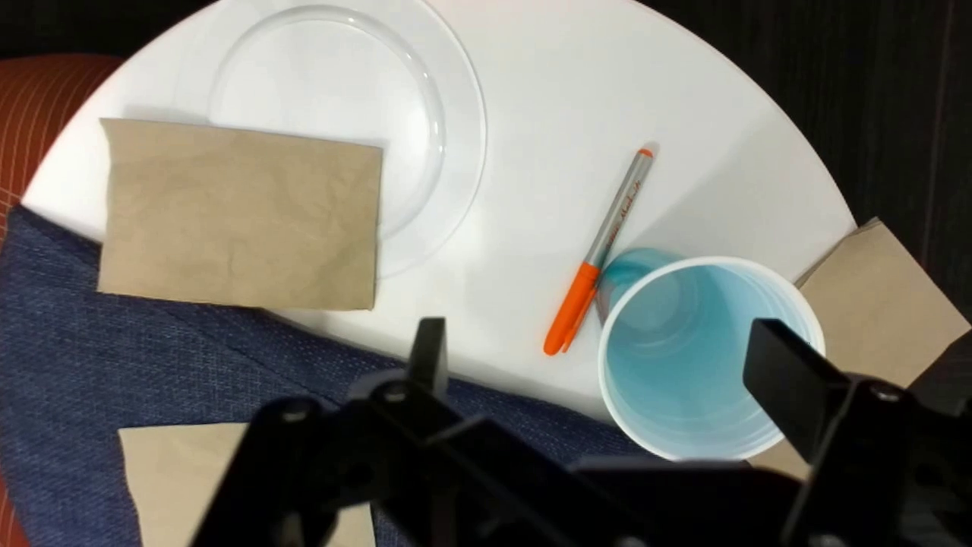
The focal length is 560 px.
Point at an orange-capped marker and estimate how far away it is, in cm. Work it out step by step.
Position in the image: (599, 252)
Edges: (551, 355), (650, 150)
Span in pixels = √((650 - 551)² + (355 - 150)²) = 228 px
Actual span ≈ 14.2 cm
Distance = focal length × actual span / span in pixels = 560 × 14.2 / 228 = 34.9 cm
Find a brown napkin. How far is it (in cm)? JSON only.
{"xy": [885, 303], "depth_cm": 37.0}
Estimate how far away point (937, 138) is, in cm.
111.8
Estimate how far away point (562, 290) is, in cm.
35.8
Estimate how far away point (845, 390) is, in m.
0.121
